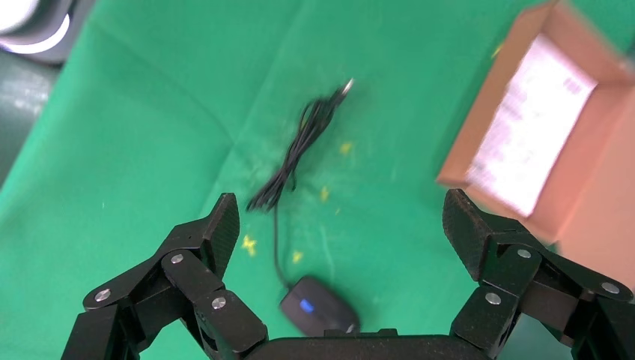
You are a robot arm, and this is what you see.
Question: How much is the distance from point (351, 283) to the black mouse @ (317, 307)?
(a) 9 cm (b) 5 cm
Answer: b

Question: Measure the straight-line distance from point (441, 200) to point (156, 16).
(a) 54 cm (b) 37 cm
Answer: b

Question: How do the black mouse @ (317, 307) and point (25, 92) compare, which is closer to the camera?
(a) point (25, 92) (b) the black mouse @ (317, 307)
Answer: a

Question: Quick one: point (351, 283) or point (135, 180), which is farther out from the camera?
(a) point (351, 283) (b) point (135, 180)
Answer: a

Question: point (156, 16) further from lens than point (371, 211)
(a) No (b) Yes
Answer: a

